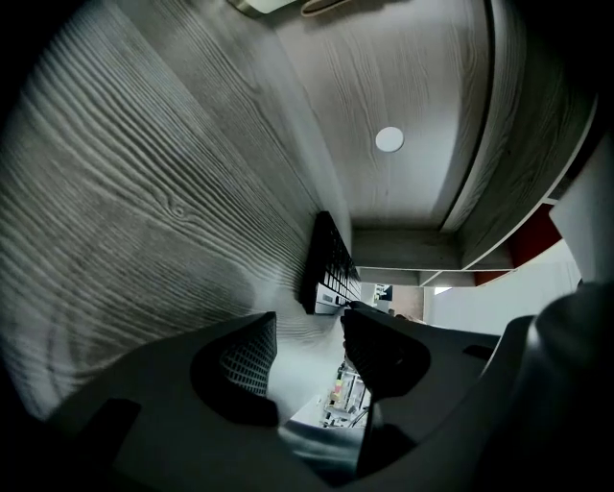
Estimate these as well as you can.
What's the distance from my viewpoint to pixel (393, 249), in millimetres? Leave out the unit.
399
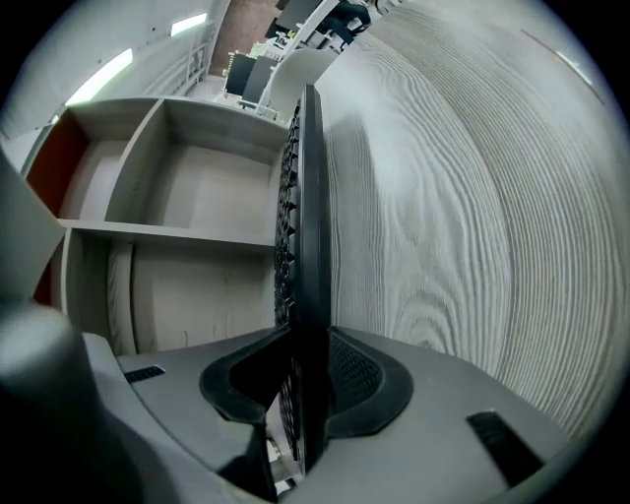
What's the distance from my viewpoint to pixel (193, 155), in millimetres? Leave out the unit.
261
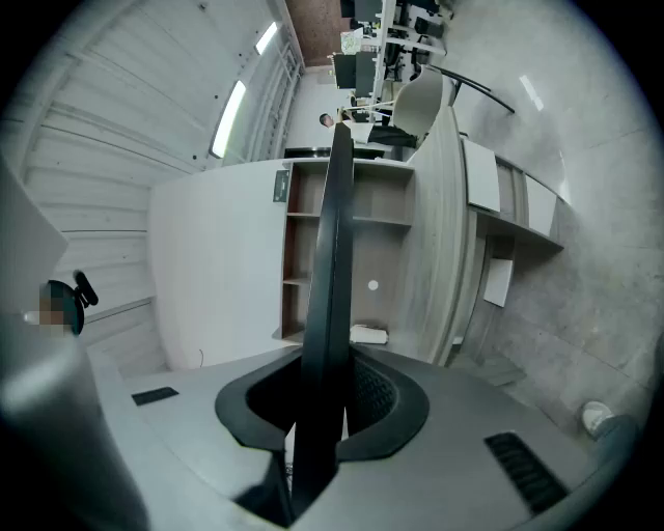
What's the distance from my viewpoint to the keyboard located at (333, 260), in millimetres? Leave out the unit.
104
